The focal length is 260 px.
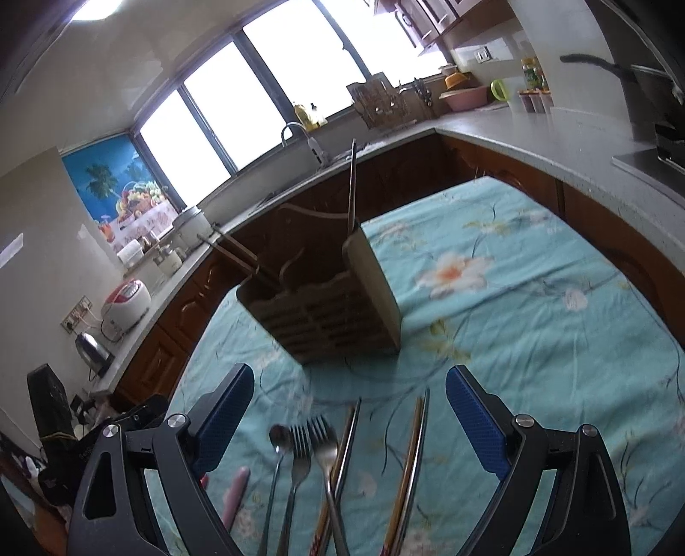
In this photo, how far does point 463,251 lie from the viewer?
0.360m

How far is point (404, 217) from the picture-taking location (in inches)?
20.53

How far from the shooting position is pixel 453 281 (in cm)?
32.6

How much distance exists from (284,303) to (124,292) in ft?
4.233

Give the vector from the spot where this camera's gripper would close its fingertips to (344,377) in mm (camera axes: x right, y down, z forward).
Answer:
(-5, 61, 168)

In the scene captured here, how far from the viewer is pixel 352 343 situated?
11.66 inches

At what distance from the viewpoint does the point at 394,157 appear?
1162 millimetres

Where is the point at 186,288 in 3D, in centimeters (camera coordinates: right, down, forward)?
(-84.0, -2.7, 119.7)

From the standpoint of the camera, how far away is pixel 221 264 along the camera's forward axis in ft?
4.882

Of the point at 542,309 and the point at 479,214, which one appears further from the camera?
the point at 479,214

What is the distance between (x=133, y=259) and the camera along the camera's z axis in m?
1.358

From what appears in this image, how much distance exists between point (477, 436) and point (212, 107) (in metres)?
2.434

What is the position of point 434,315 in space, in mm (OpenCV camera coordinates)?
(102, 26, 301)

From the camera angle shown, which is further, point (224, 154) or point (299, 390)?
point (224, 154)

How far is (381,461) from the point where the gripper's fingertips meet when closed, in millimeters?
136

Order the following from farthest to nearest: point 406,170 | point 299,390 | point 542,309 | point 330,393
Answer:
1. point 406,170
2. point 299,390
3. point 330,393
4. point 542,309

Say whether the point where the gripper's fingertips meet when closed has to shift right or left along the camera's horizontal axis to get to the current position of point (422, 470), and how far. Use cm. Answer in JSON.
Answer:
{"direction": "right", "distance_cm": 6.1}

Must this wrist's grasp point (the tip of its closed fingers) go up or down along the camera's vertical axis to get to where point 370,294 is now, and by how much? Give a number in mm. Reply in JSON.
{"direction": "up", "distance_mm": 36}

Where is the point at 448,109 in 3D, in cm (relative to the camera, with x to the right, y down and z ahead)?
(63.0, -114.9, 126.8)

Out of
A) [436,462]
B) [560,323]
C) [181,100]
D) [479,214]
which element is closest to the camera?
[436,462]

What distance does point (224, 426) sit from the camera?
81mm

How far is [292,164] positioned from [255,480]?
190.9 cm

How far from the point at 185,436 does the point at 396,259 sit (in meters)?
0.400

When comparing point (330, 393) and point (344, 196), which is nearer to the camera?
point (330, 393)

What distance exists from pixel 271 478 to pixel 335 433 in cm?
9.3

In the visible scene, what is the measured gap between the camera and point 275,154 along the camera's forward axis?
5.526 ft

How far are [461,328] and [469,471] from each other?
0.500 ft
